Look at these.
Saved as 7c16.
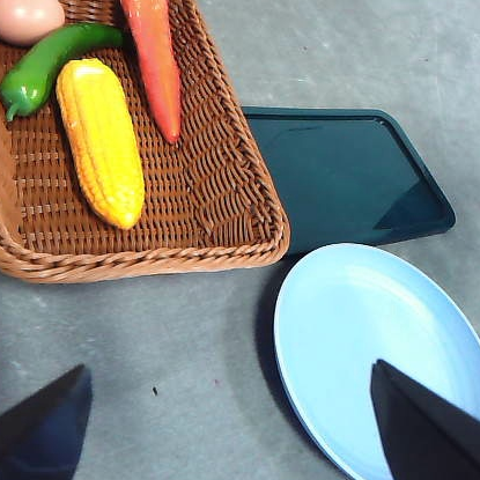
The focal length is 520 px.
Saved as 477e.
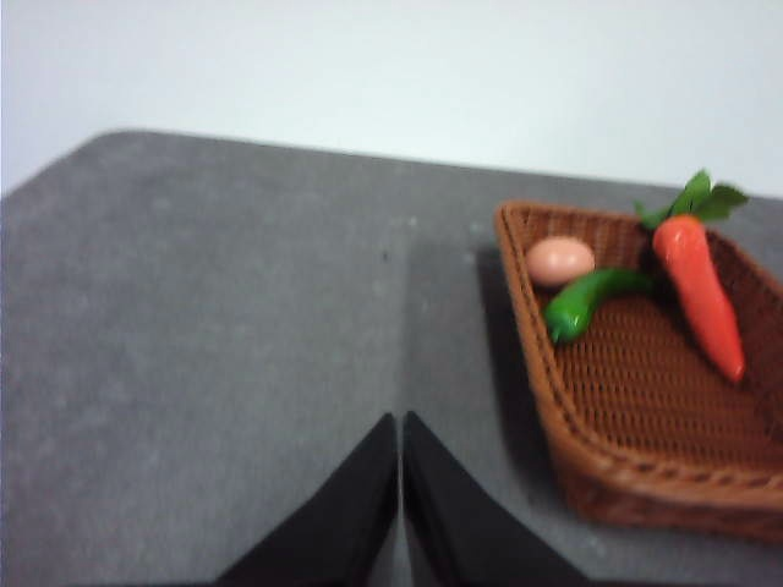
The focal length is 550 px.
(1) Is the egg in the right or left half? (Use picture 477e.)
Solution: Right.
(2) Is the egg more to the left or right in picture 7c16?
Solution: Left.
